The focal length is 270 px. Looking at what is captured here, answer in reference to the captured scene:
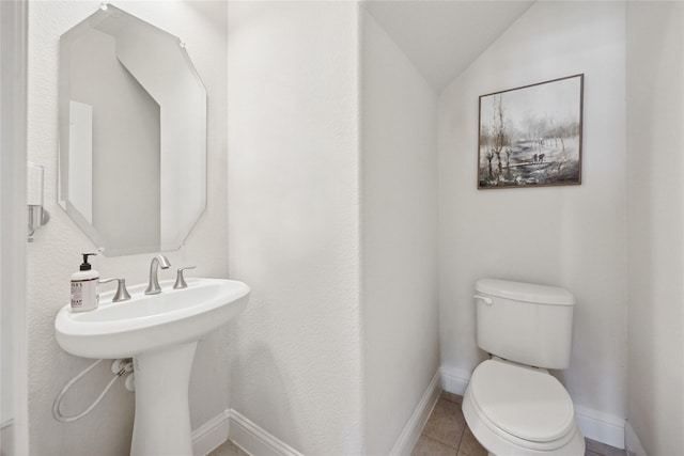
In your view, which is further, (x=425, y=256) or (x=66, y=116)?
(x=425, y=256)

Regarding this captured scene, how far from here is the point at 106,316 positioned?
824 mm

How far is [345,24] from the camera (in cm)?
94

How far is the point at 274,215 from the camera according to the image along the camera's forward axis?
45.0 inches

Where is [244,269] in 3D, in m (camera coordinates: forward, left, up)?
(1.26, 0.46, -0.19)

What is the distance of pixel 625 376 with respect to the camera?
127 centimetres

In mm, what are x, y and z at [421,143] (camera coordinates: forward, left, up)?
(1451, -426, 451)

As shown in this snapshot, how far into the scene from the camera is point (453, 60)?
4.88 ft

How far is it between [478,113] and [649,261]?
103 centimetres

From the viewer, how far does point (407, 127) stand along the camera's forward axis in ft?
4.21

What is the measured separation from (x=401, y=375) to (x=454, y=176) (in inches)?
45.3

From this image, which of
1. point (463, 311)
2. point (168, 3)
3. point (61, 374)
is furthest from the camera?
point (463, 311)

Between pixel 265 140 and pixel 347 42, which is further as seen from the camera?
pixel 265 140

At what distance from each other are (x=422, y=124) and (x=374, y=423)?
139cm

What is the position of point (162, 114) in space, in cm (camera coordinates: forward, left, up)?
(111, 73, 46)

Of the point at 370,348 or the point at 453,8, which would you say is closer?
the point at 370,348

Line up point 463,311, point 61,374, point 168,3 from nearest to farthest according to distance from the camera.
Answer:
point 61,374 < point 168,3 < point 463,311

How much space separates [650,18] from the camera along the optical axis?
103cm

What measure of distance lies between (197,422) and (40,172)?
1124 mm

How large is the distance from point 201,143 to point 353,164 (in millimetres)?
745

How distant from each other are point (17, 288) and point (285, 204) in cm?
84

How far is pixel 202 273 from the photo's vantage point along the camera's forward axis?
47.8 inches

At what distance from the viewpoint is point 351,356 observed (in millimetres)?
943
